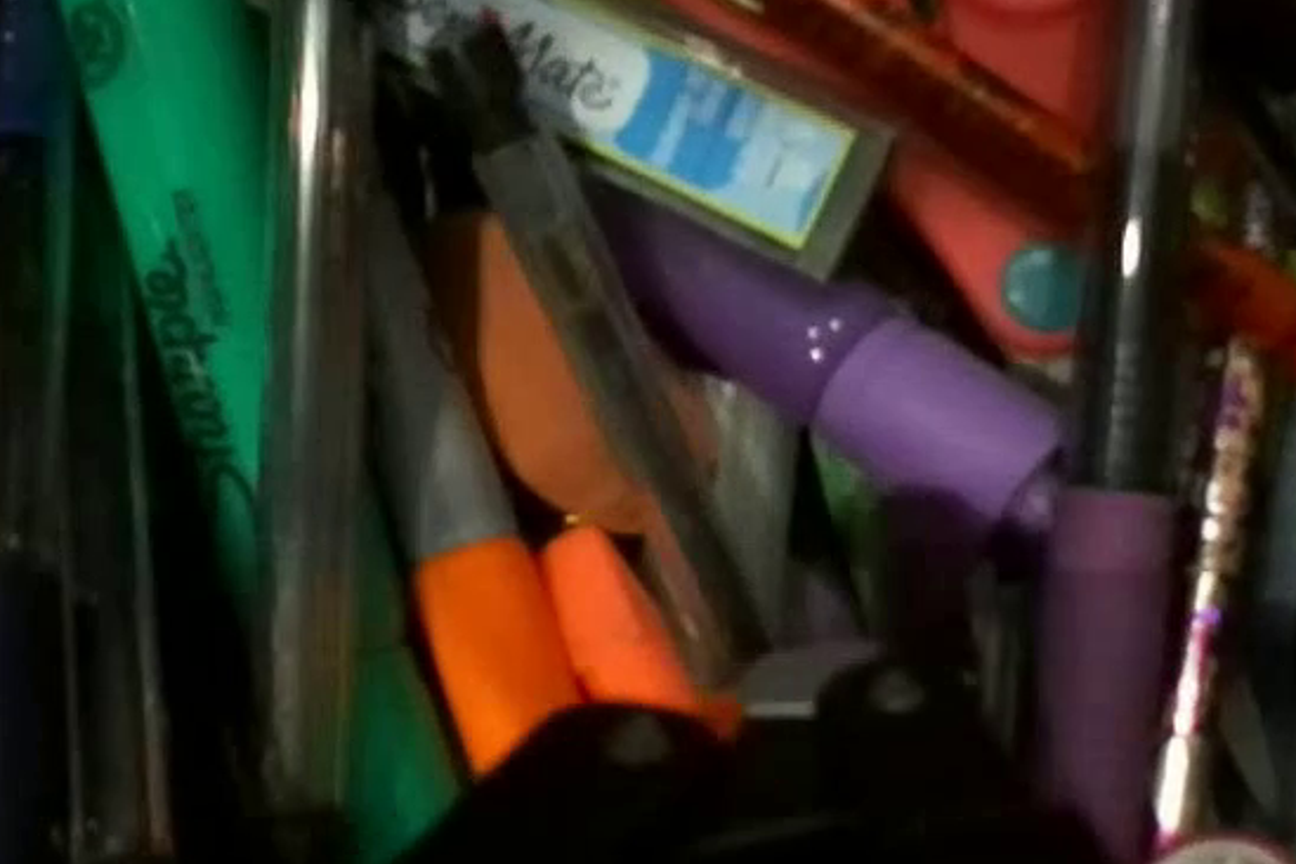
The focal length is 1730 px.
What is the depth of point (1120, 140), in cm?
16.8
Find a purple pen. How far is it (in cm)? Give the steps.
Location: (900, 400)
Opposite edges: (588, 193), (1051, 511)
Size in pixels = sqrt((1051 - 588)^2 + (511 - 193)^2) = 562 px
True size: about 5.6 cm
Distance from the camera = focal length * true size / size in pixels = 1730 * 5.6 / 562 = 17.2 cm
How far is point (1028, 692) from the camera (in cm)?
16.5
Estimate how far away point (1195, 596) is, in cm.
16.9
